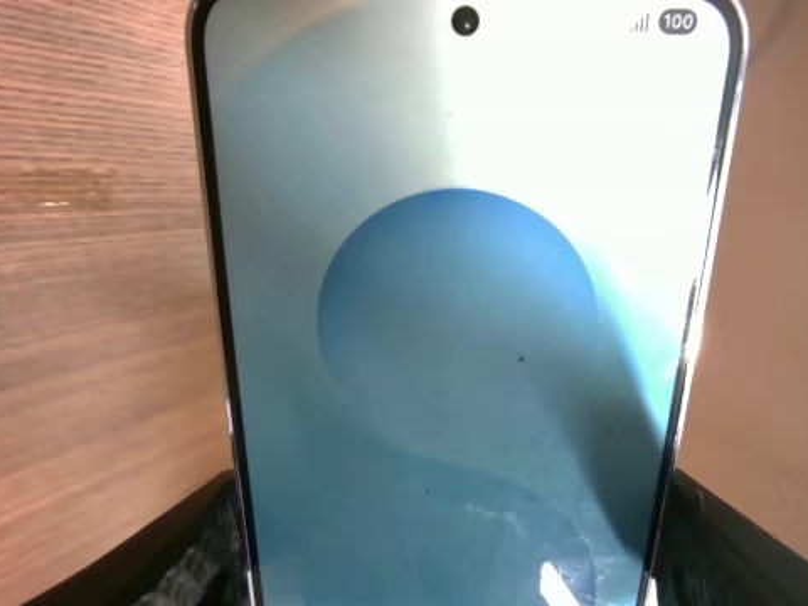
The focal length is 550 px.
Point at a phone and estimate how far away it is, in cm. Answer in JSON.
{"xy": [467, 152], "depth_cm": 7.5}
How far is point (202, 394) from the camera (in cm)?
31.2
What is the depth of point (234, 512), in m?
0.08
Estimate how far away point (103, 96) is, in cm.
18.5
